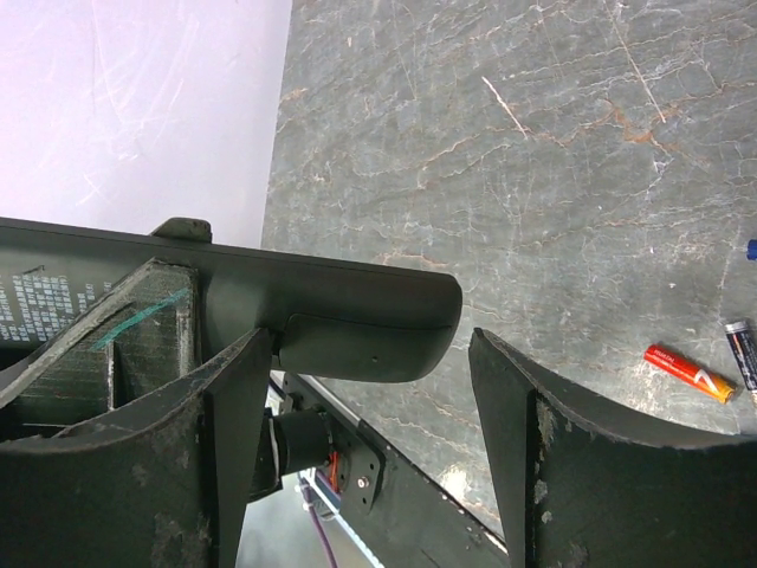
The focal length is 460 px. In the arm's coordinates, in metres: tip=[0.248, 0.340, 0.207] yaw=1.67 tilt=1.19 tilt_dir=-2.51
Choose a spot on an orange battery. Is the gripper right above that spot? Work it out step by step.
Orange battery: pixel (711, 383)
Spot straight below the gripper: (376, 340)
Gap right in the picture: about 0.043 m
Gap up in the picture: about -0.030 m
Picture right, in the arm's axes = (cos(yaw), sin(yaw)) = (cos(1.67), sin(1.67)) = (-0.099, 0.995)
Picture up, in the arm's axes = (-sin(yaw), cos(yaw)) = (-0.995, -0.099)
Move = gap right * picture right + gap up * picture up = 0.043 * (-0.099, 0.995) + (-0.030) * (-0.995, -0.099) = (0.026, 0.046) m
New position = tip + move = (0.248, 0.340) + (0.026, 0.046) = (0.274, 0.386) m
Distance to move = sqrt(0.026^2 + 0.046^2) = 0.053 m
Lined up (within 0.02 m)? 0.053 >= 0.02, so no
